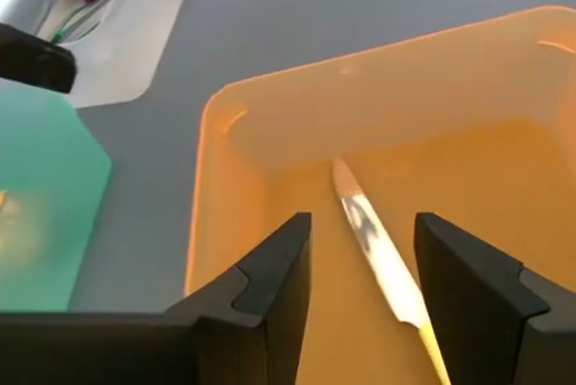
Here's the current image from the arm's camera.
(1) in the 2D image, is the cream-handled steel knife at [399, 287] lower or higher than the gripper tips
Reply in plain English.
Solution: In the 2D image, the cream-handled steel knife at [399, 287] appears lower than the gripper tips.
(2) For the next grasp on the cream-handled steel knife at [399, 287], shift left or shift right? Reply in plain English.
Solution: In this image, the cream-handled steel knife at [399, 287] sits on the gripper's right.
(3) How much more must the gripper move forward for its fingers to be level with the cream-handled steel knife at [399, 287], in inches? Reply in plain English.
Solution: The cream-handled steel knife at [399, 287] lies ahead of the gripper tips, along the gripper axis, by 2.7 inches.
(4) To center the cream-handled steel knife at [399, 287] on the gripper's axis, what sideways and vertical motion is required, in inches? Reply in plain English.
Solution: To center the cream-handled steel knife at [399, 287] on the tool axis, the gripper moves 1.0 inches right and 2.8 inches down.
